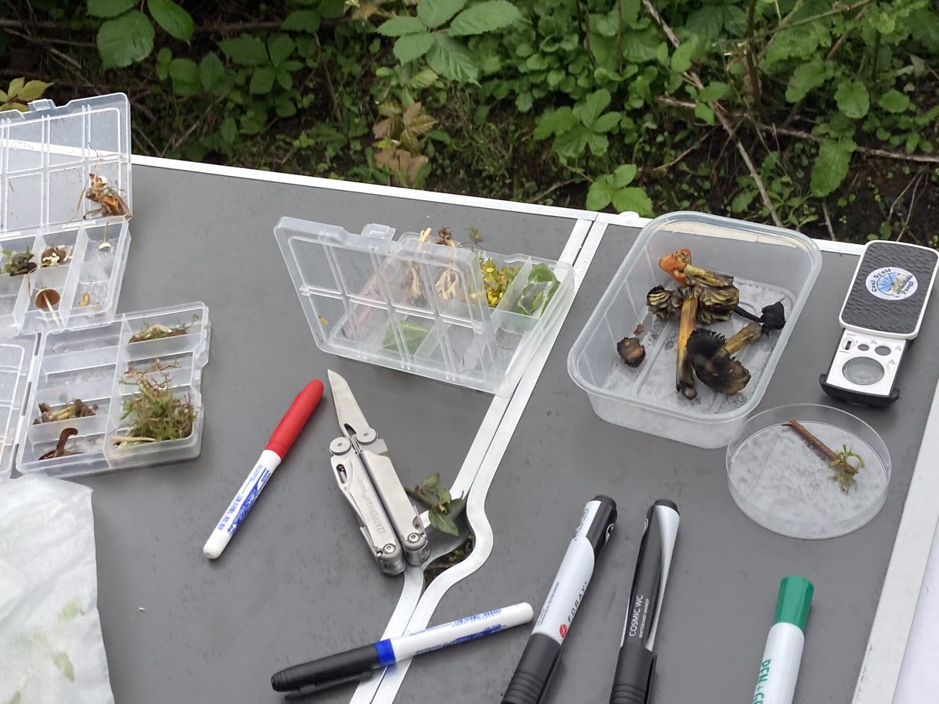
### Teleop here, how wide is the petri dish seen at 806,473 so I can set the jaws? (Unit: centimeters)
9.1 cm.

### Teleop here, how wide is the dried plant fragment seen at 835,459 so I can set the jaws? (Unit: centimeters)
1.5 cm.

### Teleop here, how wide is the red marker pen so I can set the jaws? (Unit: centimeters)
1.1 cm.

### Please tell me how long the red marker pen is. (Unit: centimeters)
12.3 cm.

### What's the overall length of the plastic compartment box seen at 421,302? (Unit: centimeters)
16.2 cm.

### Report the longest visible dimension of the dried plant fragment seen at 835,459. (Unit: centimeters)
5.0 cm.

